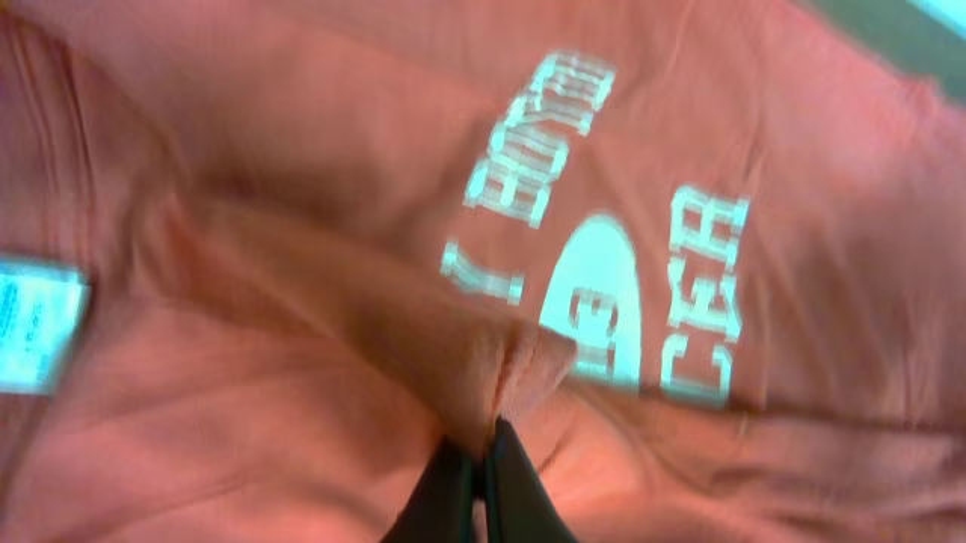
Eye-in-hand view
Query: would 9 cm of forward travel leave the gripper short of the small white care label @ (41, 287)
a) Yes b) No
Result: b) No
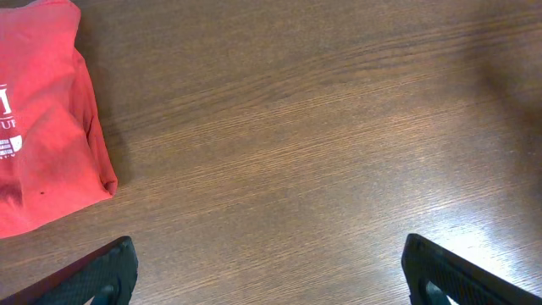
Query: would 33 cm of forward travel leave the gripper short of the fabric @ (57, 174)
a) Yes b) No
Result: b) No
